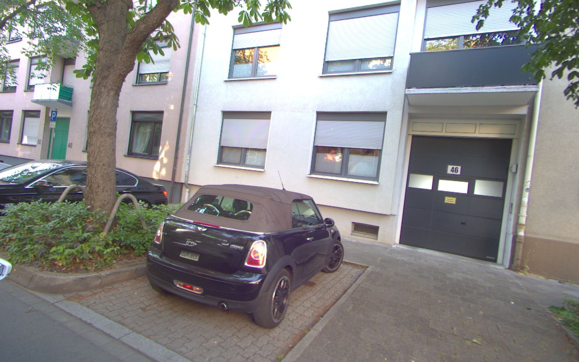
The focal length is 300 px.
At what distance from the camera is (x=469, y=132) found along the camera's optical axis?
307 inches

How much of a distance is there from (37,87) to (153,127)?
265 inches

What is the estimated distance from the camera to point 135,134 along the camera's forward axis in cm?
1344

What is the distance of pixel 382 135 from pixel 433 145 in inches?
55.8

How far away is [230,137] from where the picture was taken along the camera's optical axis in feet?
35.0

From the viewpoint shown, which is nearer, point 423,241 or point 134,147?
point 423,241

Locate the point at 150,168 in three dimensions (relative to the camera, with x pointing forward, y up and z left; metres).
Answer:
(12.29, 0.82, 5.78)

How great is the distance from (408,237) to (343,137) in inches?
130

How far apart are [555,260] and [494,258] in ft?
4.03

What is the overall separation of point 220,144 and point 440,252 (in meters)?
7.83

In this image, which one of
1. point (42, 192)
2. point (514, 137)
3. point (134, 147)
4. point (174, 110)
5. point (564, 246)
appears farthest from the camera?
point (134, 147)

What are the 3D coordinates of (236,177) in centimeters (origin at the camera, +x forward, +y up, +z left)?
(1035, 38, 188)

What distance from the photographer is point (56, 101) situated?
14534 mm

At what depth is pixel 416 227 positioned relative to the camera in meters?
8.37

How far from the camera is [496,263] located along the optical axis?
743 centimetres

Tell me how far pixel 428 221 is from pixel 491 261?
1.71 meters

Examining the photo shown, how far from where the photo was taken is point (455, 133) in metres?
7.94

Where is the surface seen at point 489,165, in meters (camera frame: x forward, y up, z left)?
(7.68, 0.60, -5.12)

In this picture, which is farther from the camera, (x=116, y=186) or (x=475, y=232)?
(x=475, y=232)

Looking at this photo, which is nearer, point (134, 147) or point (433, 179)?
point (433, 179)

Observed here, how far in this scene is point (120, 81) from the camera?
4.16 meters

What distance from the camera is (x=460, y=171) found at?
7980 millimetres

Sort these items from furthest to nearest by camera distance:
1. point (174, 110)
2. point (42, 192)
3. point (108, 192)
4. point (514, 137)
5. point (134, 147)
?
1. point (134, 147)
2. point (174, 110)
3. point (514, 137)
4. point (42, 192)
5. point (108, 192)
